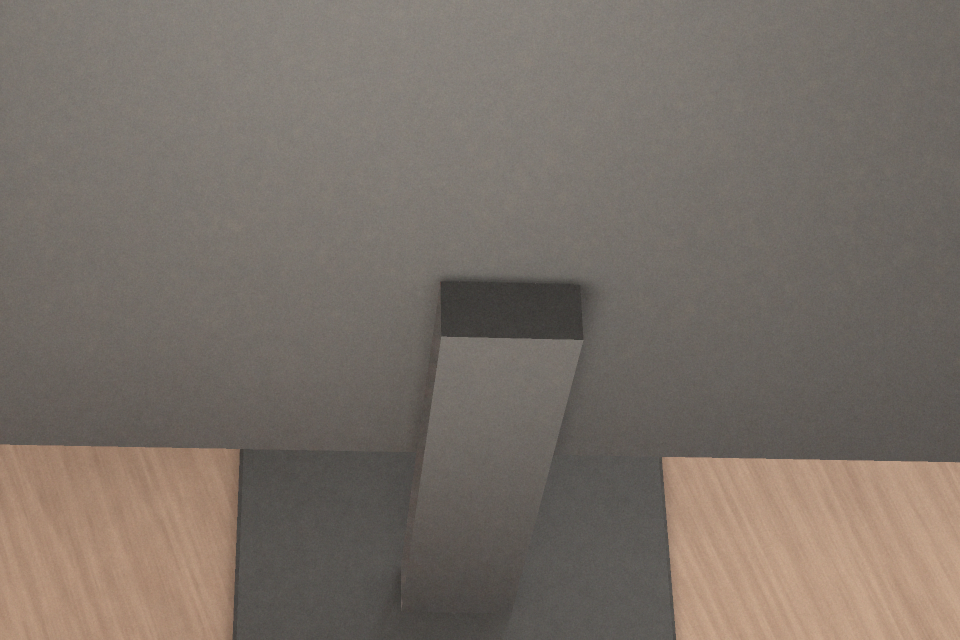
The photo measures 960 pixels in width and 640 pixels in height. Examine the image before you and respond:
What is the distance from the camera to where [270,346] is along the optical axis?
0.84 meters

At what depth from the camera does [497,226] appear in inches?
30.40

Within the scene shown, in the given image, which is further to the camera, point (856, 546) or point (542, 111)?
point (856, 546)

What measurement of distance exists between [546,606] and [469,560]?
0.252 feet

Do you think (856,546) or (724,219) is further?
(856,546)

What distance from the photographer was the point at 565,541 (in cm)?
104.7

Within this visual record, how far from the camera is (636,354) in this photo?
2.815 ft

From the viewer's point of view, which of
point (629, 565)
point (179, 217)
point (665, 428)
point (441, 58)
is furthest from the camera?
point (629, 565)

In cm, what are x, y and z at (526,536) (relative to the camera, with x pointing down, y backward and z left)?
(10.0, -94.7, -2.1)

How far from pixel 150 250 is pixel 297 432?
157mm

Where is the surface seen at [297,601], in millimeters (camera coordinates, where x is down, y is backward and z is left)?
(139, -1017, 90)

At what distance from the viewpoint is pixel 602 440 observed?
0.92 metres

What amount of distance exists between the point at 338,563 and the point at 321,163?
0.34 meters

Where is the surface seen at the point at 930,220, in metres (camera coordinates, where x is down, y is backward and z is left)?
(-0.038, -0.776, -0.170)

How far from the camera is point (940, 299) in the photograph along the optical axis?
0.83 m

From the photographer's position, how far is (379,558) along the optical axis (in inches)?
40.68

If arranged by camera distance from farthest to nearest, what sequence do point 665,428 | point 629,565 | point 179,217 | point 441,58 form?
point 629,565 > point 665,428 > point 179,217 > point 441,58

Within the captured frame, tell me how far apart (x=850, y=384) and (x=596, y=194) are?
7.45 inches

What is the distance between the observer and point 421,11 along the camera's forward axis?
66.3 centimetres

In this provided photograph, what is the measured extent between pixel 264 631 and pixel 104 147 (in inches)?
14.06

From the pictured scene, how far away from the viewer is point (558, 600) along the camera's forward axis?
103.0 cm

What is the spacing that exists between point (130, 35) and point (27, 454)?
0.43 m
